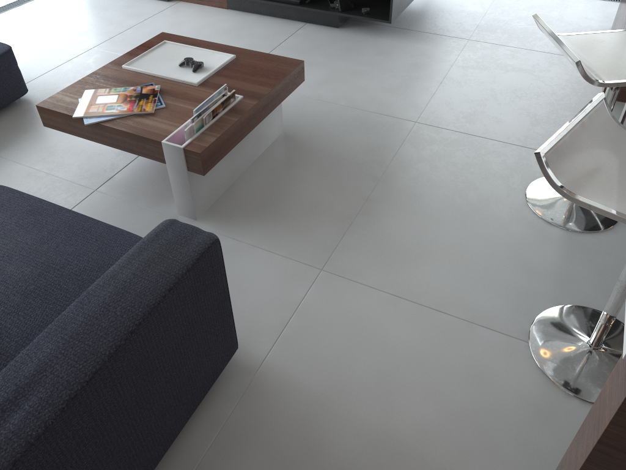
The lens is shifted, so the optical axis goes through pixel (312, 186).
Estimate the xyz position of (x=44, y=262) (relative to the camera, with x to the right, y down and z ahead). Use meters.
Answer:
(-0.75, 0.21, 1.50)

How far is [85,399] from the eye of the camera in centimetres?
103

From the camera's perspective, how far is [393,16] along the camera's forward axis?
131 inches

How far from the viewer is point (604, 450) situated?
94 centimetres

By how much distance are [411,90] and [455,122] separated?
368 mm

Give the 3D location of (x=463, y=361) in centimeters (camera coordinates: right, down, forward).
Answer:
(45, 52, 160)

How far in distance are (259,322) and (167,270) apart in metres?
0.58

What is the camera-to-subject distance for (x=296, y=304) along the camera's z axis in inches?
70.1

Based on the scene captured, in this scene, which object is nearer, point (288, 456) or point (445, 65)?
point (288, 456)

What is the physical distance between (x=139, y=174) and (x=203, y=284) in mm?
1188

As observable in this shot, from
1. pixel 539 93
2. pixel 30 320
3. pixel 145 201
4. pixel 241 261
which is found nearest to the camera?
pixel 30 320

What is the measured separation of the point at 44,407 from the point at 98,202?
4.41ft

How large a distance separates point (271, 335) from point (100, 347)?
702 mm

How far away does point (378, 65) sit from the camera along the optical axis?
3145mm

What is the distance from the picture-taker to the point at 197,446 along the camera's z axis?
1420mm

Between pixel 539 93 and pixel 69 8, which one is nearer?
pixel 539 93

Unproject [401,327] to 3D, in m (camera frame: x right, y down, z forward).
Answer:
(0.28, 0.44, 1.70)

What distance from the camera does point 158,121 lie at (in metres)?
2.05

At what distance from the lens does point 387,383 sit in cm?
155

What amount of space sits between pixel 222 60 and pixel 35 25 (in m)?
2.03

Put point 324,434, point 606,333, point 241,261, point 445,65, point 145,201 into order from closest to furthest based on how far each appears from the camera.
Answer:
point 324,434 < point 606,333 < point 241,261 < point 145,201 < point 445,65

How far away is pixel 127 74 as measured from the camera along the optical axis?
92.8 inches
